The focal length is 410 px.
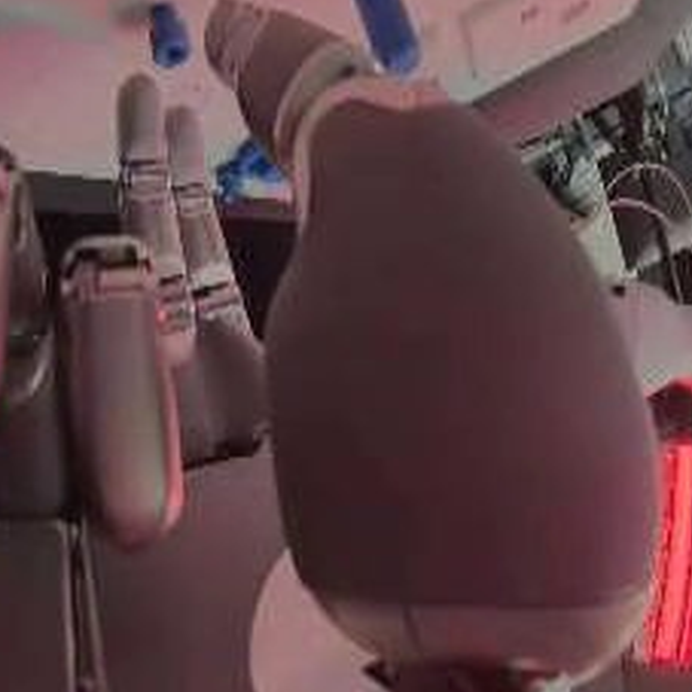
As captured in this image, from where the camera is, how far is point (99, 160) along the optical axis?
20.0 centimetres

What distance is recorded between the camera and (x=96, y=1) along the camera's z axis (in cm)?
9.6

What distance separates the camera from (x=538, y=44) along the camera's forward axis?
0.865ft

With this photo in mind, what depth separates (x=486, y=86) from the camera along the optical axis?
31.8 cm

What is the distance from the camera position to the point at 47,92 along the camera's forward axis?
129mm

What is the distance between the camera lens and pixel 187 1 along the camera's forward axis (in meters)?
0.115

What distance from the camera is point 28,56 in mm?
104

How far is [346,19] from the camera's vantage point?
16.2 centimetres
